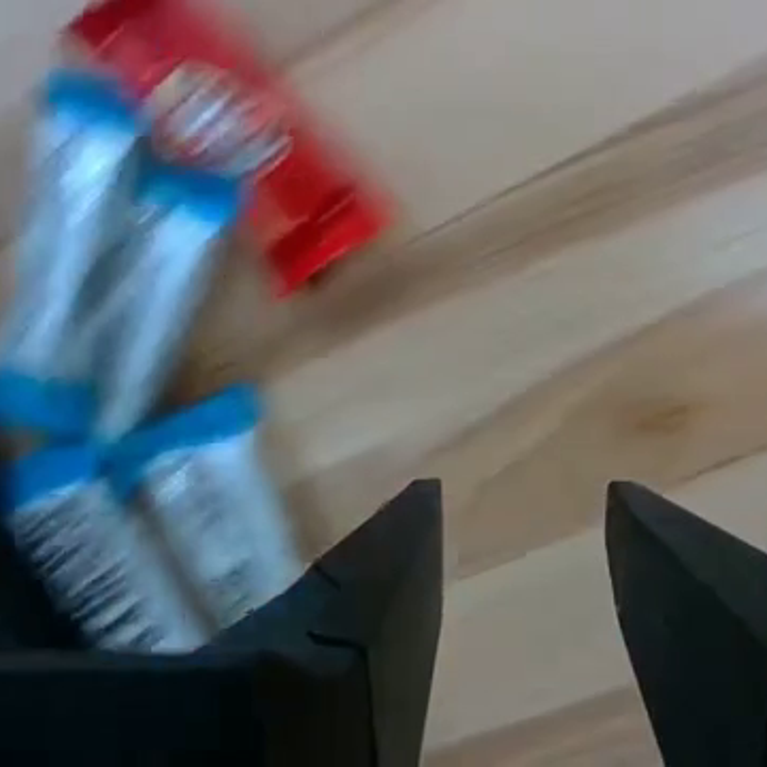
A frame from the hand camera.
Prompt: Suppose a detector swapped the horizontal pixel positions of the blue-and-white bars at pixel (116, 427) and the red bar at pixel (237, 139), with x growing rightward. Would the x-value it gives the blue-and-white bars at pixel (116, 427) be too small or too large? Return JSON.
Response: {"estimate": "too large"}

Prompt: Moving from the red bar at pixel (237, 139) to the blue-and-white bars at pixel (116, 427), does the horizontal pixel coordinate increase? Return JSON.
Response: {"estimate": "no"}

